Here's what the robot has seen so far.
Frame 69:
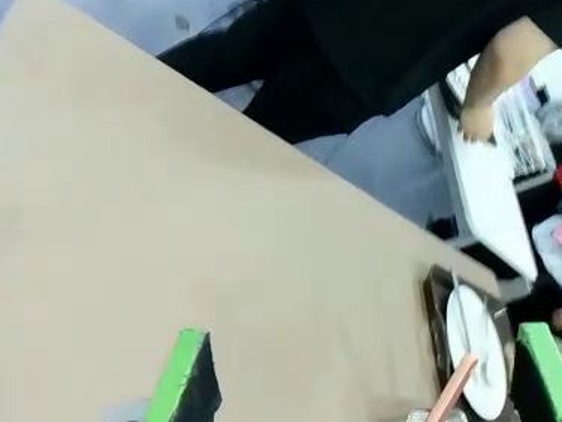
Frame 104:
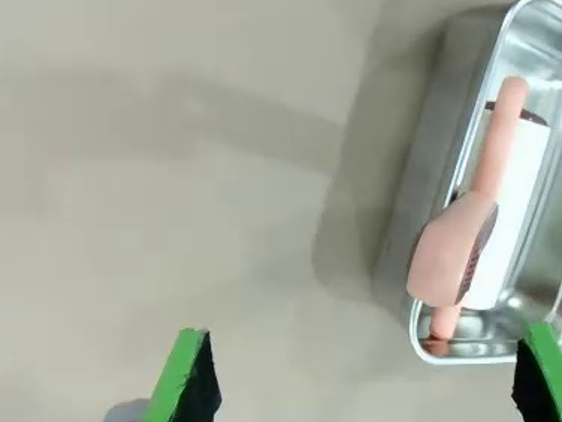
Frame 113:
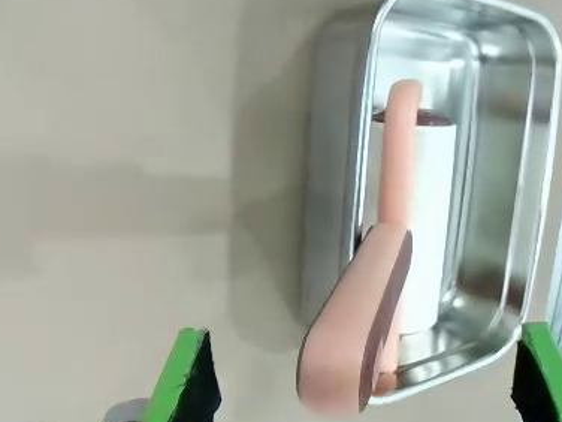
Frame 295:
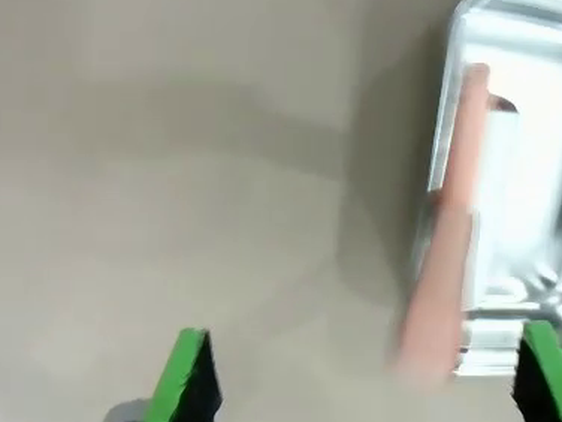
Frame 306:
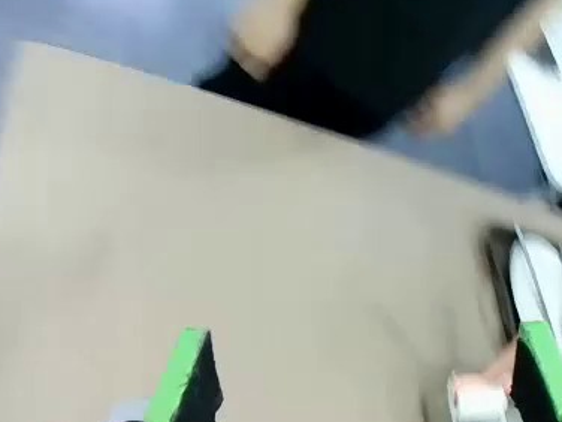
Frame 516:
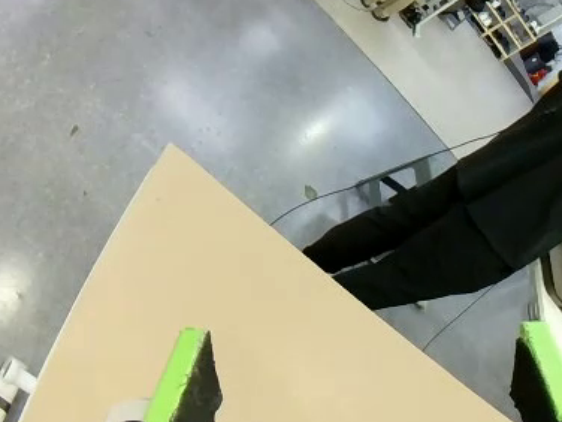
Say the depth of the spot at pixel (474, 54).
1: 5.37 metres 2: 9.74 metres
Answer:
1
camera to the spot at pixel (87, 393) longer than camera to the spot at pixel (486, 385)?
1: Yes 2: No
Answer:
2
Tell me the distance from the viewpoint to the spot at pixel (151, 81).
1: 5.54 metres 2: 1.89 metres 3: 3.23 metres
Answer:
2
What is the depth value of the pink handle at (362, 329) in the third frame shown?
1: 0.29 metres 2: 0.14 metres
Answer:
2
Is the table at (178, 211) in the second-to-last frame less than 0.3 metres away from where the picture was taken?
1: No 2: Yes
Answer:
1
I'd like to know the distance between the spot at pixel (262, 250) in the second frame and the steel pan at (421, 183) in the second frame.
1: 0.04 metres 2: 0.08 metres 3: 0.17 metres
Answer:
2
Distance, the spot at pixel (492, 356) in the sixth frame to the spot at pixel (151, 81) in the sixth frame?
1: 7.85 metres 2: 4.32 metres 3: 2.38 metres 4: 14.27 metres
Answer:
3
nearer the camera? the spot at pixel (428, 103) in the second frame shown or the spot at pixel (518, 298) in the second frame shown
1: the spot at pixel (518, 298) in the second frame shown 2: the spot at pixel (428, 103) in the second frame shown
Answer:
2
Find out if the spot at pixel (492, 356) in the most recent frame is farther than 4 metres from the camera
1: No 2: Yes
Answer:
1
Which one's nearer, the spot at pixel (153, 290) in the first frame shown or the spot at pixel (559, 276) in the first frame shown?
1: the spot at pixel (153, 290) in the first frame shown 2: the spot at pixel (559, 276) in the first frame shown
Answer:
1
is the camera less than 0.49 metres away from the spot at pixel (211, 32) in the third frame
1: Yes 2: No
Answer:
1
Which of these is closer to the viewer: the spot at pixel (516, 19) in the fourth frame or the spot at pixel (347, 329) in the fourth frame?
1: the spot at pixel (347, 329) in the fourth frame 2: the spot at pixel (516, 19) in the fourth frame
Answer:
2
